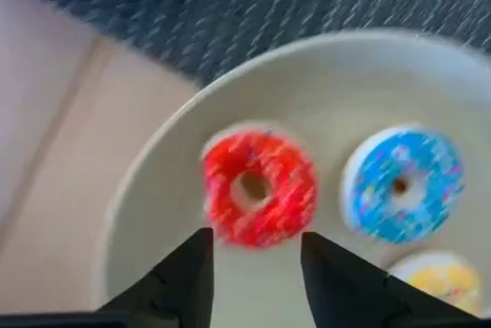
For the arm to point straight at the small red donut at [255, 152], its up/down shift in the gripper's own frame is 24 millimeters up.
Along the tool axis, the small red donut at [255, 152] sits beyond the tool tip by 25 millimeters.
